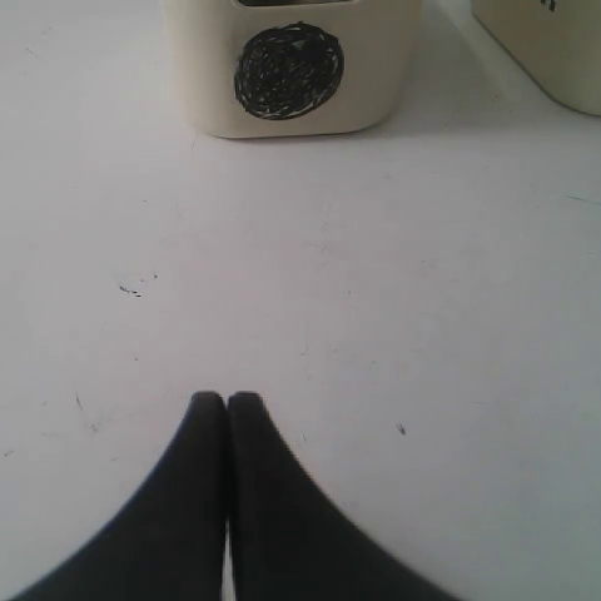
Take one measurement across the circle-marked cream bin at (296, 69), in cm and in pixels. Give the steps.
Real size: about 15.1 cm
Opposite edges: (175, 68), (406, 68)
Apparent size = 406 - 175 = 231 px
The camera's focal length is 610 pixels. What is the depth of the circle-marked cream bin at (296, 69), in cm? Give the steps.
Depth = focal length * real size / apparent size = 610 * 15.1 / 231 = 39.9 cm
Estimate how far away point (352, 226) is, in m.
0.357
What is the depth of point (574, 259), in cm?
32.9
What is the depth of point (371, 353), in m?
0.287
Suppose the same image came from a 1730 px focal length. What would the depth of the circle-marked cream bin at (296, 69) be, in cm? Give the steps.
Depth = focal length * real size / apparent size = 1730 * 15.1 / 231 = 113.1 cm
